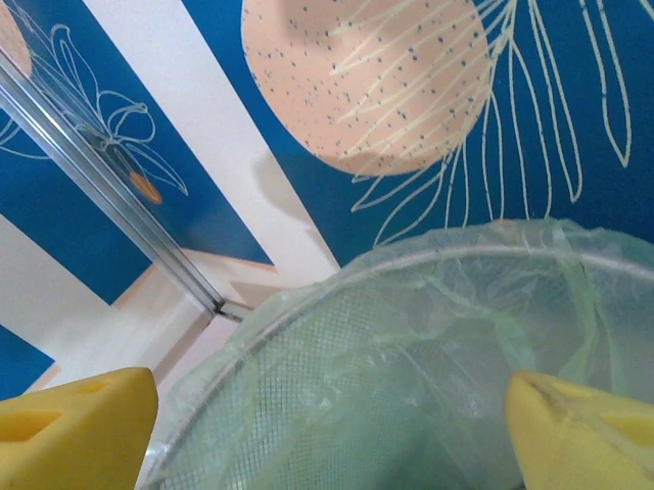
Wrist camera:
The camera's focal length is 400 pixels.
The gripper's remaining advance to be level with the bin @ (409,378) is 5 inches.
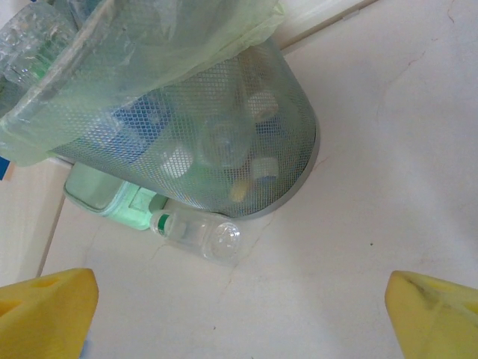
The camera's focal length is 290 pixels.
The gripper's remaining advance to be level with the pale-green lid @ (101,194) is 14 inches.
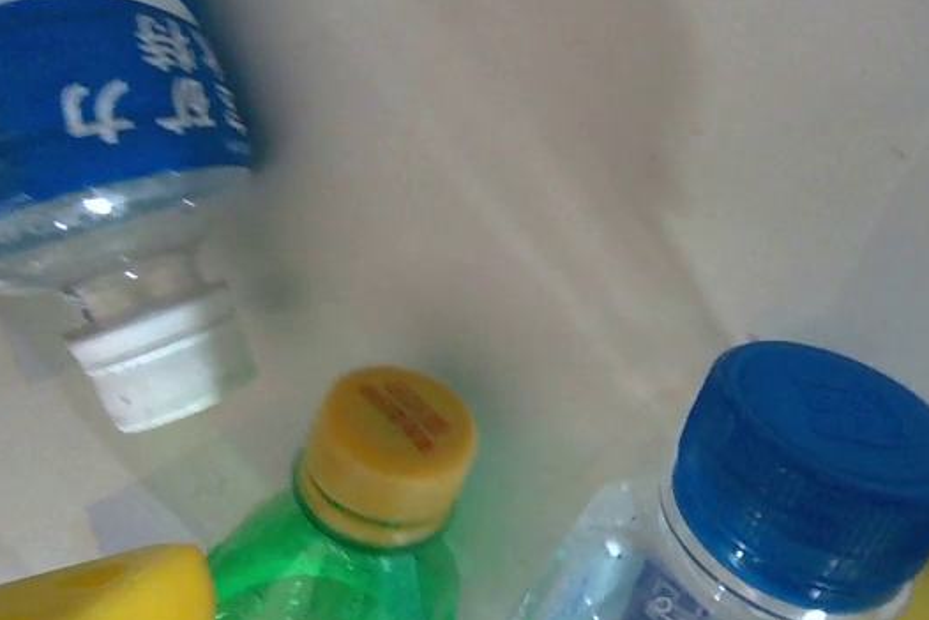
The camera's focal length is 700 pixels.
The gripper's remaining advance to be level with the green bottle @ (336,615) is 1 inch.
